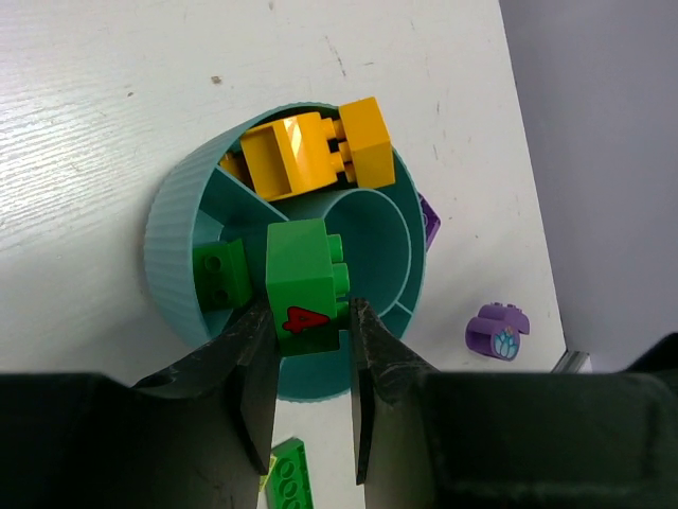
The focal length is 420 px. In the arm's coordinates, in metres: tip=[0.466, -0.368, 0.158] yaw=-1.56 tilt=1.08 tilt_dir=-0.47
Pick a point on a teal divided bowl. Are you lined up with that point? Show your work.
Teal divided bowl: pixel (192, 214)
Going straight down, the gripper lands at: (230, 295)
Error right in the picture: about -0.029 m
Error up in the picture: about 0.034 m
Picture right, in the arm's axes = (cos(yaw), sin(yaw)) = (cos(-1.56), sin(-1.56)) = (0.011, -1.000)
Picture up, in the arm's axes = (-sin(yaw), cos(yaw)) = (1.000, 0.011)
Move = error right * picture right + error up * picture up = -0.029 * (0.011, -1.000) + 0.034 * (1.000, 0.011) = (0.034, 0.029) m
Goal = tip + move = (0.466, -0.368) + (0.034, 0.029) = (0.500, -0.339) m
Length of the move = sqrt(0.034^2 + 0.029^2) = 0.045 m
Lined up (within 0.02 m)? 0.045 >= 0.02, so no
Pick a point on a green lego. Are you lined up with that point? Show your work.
Green lego: pixel (307, 275)
Going straight down, the gripper lands at: (230, 295)
Error right in the picture: about -0.018 m, ignoring height (the point only appears right of the landing spot because of the viewpoint)
Error up in the picture: about 0.011 m
Picture right, in the arm's axes = (cos(yaw), sin(yaw)) = (cos(-1.56), sin(-1.56)) = (0.011, -1.000)
Picture up, in the arm's axes = (-sin(yaw), cos(yaw)) = (1.000, 0.011)
Move = error right * picture right + error up * picture up = -0.018 * (0.011, -1.000) + 0.011 * (1.000, 0.011) = (0.011, 0.018) m
Goal = tip + move = (0.466, -0.368) + (0.011, 0.018) = (0.477, -0.350) m
Length of the move = sqrt(0.011^2 + 0.018^2) = 0.021 m
Lined up (within 0.02 m)? 0.021 >= 0.02, so no
